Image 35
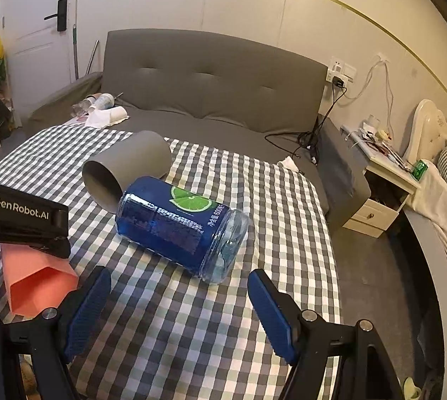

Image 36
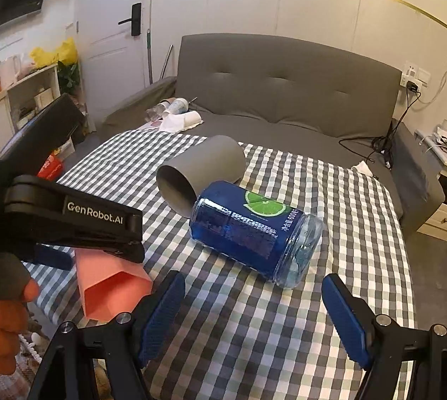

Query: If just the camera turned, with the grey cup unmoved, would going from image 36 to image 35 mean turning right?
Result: Yes.
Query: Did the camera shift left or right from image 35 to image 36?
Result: Left.
